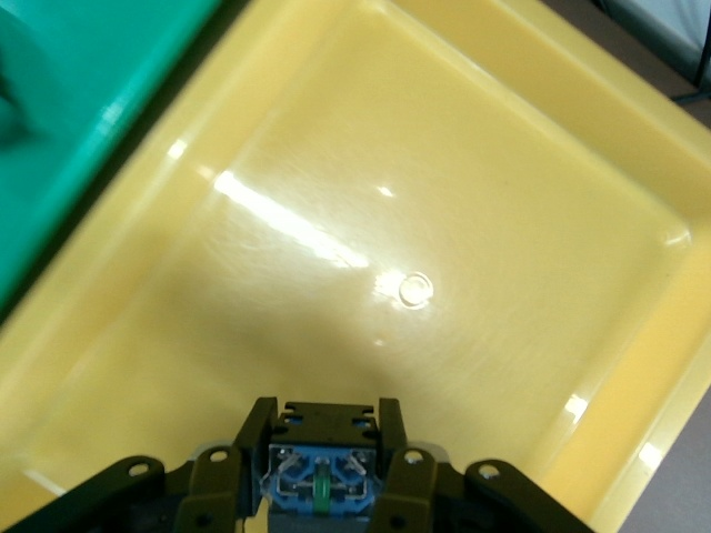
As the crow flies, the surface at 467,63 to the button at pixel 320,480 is 20 centimeters.
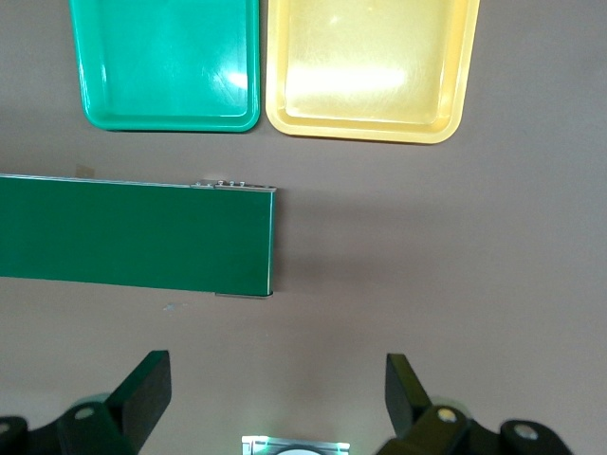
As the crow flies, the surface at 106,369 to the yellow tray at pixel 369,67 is 67 centimeters.
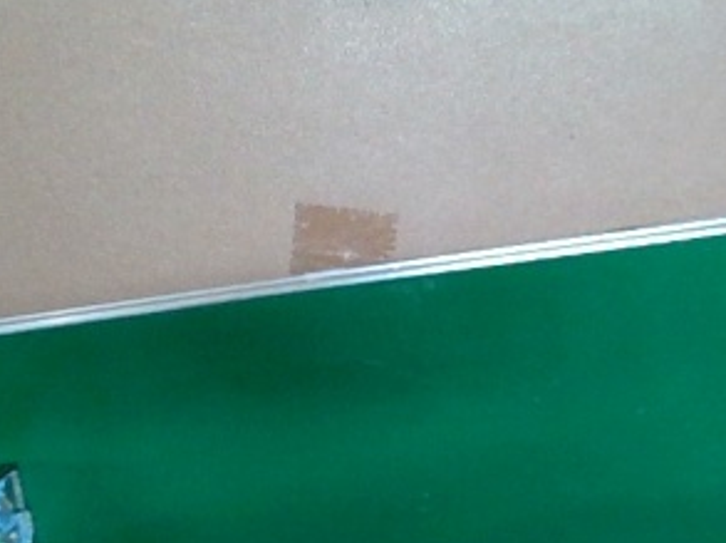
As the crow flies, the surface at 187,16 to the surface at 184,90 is 2 centimeters.
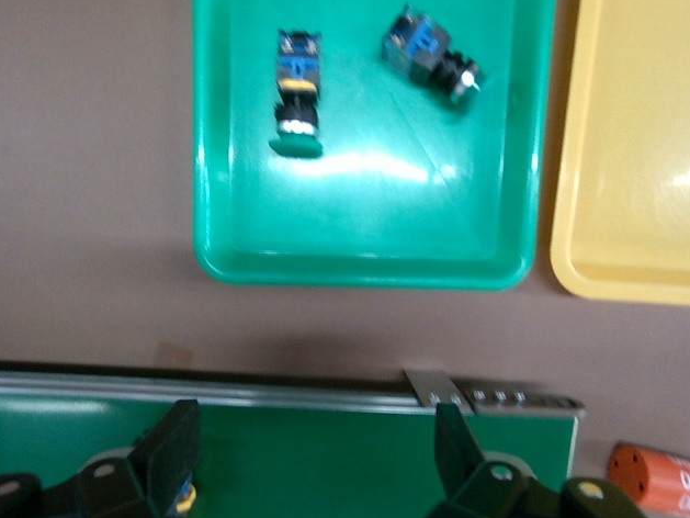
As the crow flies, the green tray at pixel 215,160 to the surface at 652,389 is 40 centimeters.
